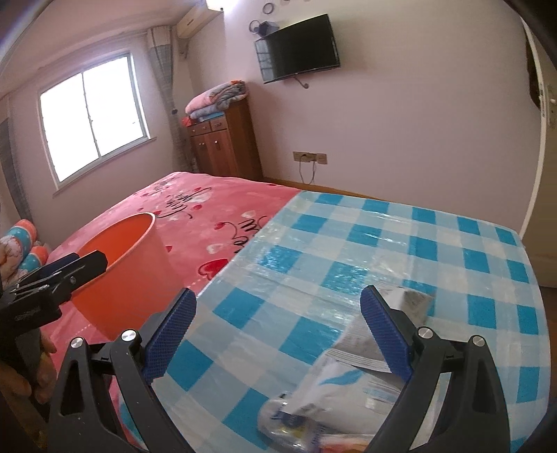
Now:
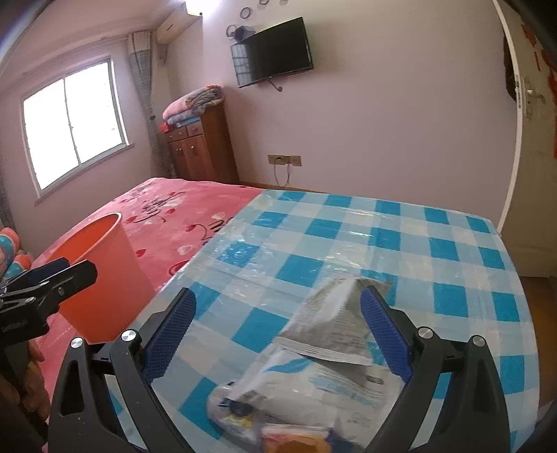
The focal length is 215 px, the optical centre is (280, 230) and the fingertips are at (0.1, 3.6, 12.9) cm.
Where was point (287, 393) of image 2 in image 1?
[343, 404]
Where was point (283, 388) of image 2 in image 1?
[340, 400]
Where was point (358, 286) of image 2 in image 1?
[405, 298]
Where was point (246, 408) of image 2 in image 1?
[298, 420]
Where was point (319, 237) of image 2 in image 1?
[361, 244]
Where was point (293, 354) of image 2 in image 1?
[347, 366]
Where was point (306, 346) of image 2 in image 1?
[359, 357]
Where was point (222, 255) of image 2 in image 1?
[263, 259]
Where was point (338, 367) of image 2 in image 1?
[389, 377]
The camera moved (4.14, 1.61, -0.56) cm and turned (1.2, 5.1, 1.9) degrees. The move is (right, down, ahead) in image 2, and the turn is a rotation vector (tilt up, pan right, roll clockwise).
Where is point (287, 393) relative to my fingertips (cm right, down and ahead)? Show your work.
Same point in image 1: (343, 404)
Lens distortion: too large to triangulate
Depth by eye ≈ 13.8 cm
Right of the camera ≈ 0.6 cm
Down from the camera ≈ 13.2 cm
From the fingertips = (right, down, depth) - fingertips = (0.6, 13.2, 13.8) - (0.1, 3.6, 12.9) = (0.5, 9.6, 0.9) cm
If I closed now, would that point be between the fingertips? no
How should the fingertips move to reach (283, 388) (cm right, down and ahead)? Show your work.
Same point in image 1: (340, 400)
Lens distortion: too large to triangulate
Depth by eye ≈ 14.3 cm
Right of the camera ≈ 0.3 cm
Down from the camera ≈ 13.1 cm
From the fingertips = (right, down, depth) - fingertips = (0.3, 13.1, 14.3) - (0.1, 3.6, 12.9) = (0.2, 9.5, 1.4) cm
If I closed now, would that point be between the fingertips? no
